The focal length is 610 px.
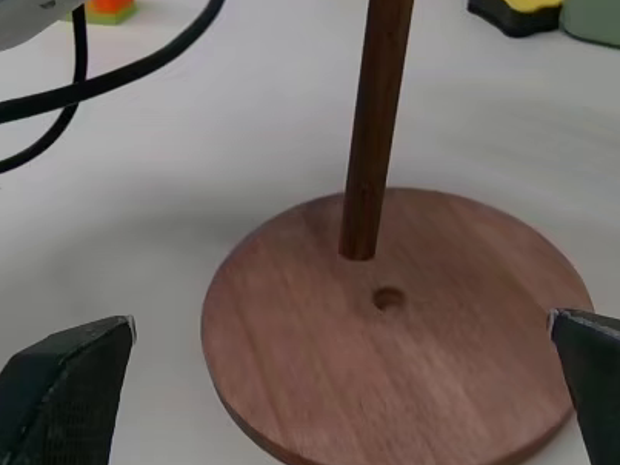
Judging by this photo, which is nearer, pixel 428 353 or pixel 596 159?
pixel 428 353

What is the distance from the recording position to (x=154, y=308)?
0.792ft

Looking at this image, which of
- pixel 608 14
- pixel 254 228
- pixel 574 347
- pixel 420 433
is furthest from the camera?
pixel 608 14

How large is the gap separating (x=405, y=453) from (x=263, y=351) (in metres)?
0.058

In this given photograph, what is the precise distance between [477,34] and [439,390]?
0.296 metres

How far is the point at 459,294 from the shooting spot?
0.213m

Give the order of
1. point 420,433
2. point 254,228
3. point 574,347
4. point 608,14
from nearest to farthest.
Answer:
point 574,347 < point 420,433 < point 254,228 < point 608,14

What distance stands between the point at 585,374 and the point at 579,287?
0.438ft

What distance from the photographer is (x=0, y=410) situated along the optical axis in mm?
63

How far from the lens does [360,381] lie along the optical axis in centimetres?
18.8

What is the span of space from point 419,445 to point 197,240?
0.140m

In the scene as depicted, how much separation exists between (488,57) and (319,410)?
27.9 cm

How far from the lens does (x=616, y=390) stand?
0.271 feet

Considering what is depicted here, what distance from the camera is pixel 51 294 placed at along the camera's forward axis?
0.251 m

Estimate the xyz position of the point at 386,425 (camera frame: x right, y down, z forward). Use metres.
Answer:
(0.022, 0.056, 0.175)

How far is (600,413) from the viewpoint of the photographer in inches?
3.40

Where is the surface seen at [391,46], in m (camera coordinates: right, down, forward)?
(0.021, -0.047, 0.161)

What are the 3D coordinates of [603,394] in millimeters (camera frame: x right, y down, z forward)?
(41, 23, 86)

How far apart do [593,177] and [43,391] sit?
0.266 meters

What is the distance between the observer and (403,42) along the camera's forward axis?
162 millimetres

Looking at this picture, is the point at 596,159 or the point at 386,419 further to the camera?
the point at 596,159

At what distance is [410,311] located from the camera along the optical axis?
0.684 feet

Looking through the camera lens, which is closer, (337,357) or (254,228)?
(337,357)
